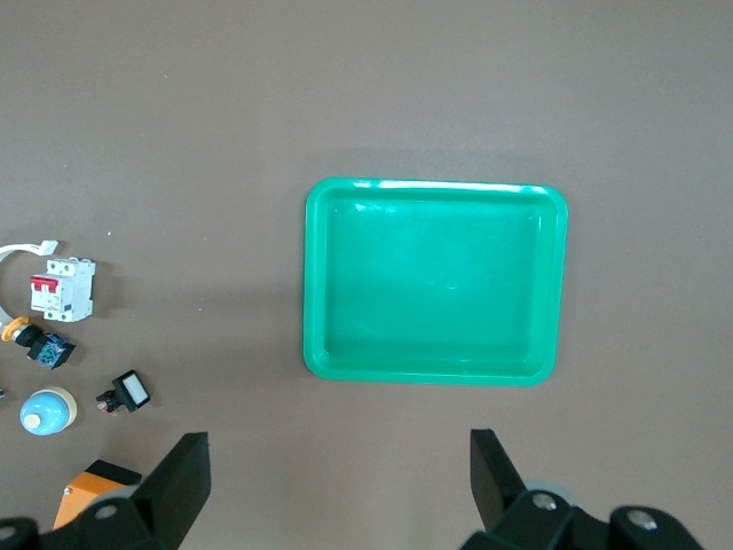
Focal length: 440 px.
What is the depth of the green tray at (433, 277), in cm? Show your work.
Physical span ≈ 33.3 cm
Opposite edges: (304, 277), (560, 287)
Span in the image = √((560 − 304)² + (287 − 277)²) = 256 px
Distance = focal length × physical span ÷ span in the image = 440 × 33.3 ÷ 256 = 57.2 cm
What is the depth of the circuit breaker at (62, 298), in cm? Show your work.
Physical span ≈ 7.9 cm
Opposite edges: (62, 259), (62, 321)
Span in the image = 321 − 259 = 62 px
Distance = focal length × physical span ÷ span in the image = 440 × 7.9 ÷ 62 = 56.1 cm
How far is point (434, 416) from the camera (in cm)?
62.3
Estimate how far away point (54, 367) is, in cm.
59.5
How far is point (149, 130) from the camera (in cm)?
58.0
